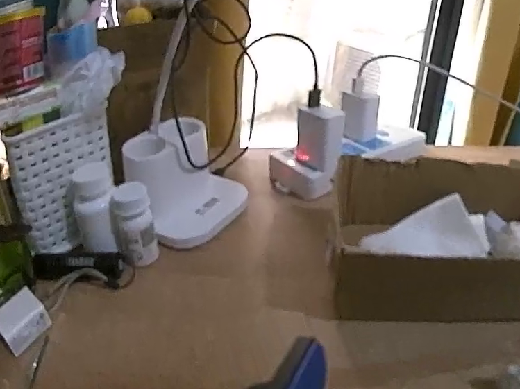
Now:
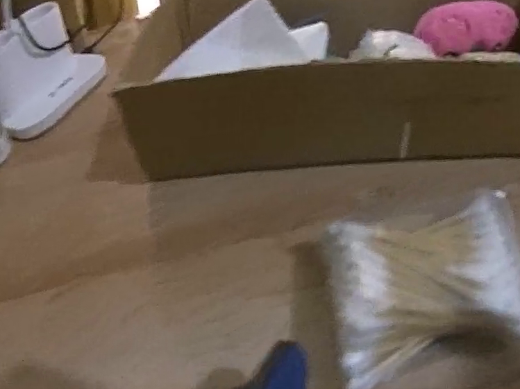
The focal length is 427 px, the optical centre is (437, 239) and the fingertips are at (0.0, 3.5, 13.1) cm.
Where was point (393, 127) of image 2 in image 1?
out of view
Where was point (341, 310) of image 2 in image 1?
out of view
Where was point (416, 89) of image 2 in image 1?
out of view
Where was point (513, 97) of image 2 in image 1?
out of view
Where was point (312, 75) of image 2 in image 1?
[498, 267]
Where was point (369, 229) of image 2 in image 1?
out of view
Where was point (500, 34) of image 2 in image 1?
out of view
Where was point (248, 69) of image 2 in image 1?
[456, 256]
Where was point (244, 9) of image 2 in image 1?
[440, 203]
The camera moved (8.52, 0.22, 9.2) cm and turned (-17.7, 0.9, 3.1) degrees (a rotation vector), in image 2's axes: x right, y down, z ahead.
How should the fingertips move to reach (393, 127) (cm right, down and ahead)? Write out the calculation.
In image 1: out of view, so can't triangulate
Depth ≈ 20.5 cm
Right of the camera ≈ -2.1 cm
Down from the camera ≈ -5.6 cm
From the fingertips = (right, down, depth) - fingertips = (-2.1, -5.6, 20.5) - (0.0, 3.5, 13.1) = (-2.1, -9.1, 7.4) cm
Between the fingers? no
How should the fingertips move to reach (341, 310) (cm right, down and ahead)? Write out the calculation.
In image 1: out of view, so can't triangulate
Depth ≈ 14.1 cm
Right of the camera = (x - centre x) · depth / focal length = (341 - 437) · 14.1 / 427 = -3.2 cm
Down from the camera = (y - centre y) · depth / focal length = (310 - 239) · 14.1 / 427 = 2.3 cm
From the fingertips = (right, down, depth) - fingertips = (-3.2, 2.3, 14.1) - (0.0, 3.5, 13.1) = (-3.2, -1.2, 1.0) cm
Between the fingers? maybe
